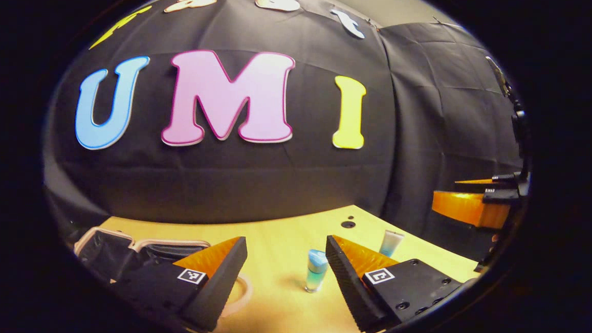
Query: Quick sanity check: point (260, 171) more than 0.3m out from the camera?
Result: Yes.
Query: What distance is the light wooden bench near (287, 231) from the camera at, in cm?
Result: 46.8cm.
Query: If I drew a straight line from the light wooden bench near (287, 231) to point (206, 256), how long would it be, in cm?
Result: Estimated: 41.1cm.
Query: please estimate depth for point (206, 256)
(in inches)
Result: The camera is 3.5in from point (206, 256).
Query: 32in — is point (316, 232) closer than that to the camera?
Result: Yes.
